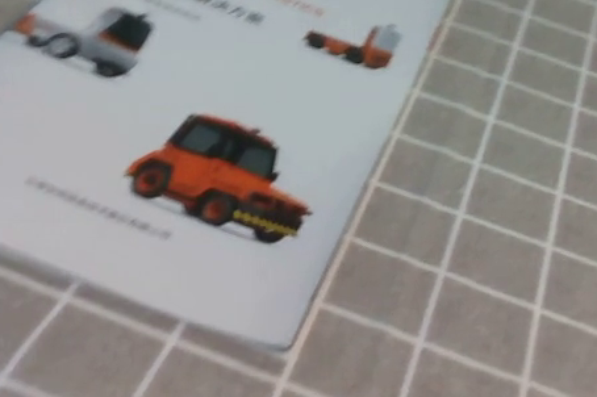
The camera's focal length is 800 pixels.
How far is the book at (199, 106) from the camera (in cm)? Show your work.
Real size ≈ 21.2 cm
Edges: (8, 30), (369, 174)
Size in pixels = √((369 - 8)² + (174 - 30)²) = 389 px
Distance from the camera = focal length × real size / size in pixels = 800 × 21.2 / 389 = 43.6 cm
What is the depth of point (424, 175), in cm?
43.0
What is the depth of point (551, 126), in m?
0.483
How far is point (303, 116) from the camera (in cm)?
44.1
